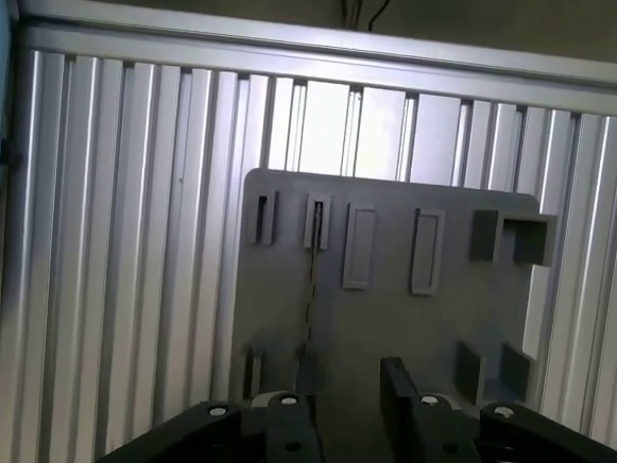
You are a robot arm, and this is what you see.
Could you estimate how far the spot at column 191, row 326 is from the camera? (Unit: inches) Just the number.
11.8

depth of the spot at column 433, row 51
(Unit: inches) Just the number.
11.6

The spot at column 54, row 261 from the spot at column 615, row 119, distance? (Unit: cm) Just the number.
41.6

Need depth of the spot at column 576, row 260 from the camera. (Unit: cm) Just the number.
30.0

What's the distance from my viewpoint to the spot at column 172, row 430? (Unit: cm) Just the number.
9.0

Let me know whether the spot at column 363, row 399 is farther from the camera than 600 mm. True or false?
False.

